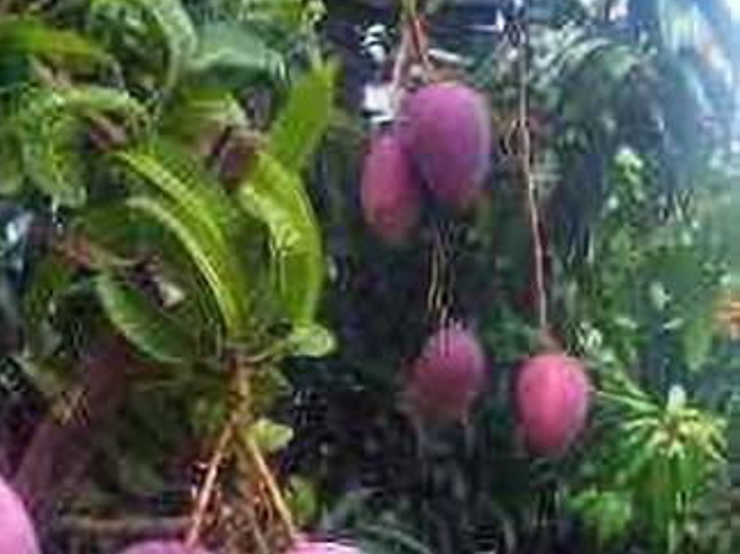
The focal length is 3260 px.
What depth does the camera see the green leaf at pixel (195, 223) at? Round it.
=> ~1.4 metres
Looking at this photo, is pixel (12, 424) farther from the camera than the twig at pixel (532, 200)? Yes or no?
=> no
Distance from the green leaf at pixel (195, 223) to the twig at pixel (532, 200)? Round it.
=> ~1.7 metres
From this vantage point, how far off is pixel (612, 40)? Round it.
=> ~3.5 metres
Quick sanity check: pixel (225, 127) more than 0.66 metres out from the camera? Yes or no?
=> yes
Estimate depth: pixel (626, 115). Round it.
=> ~3.4 metres
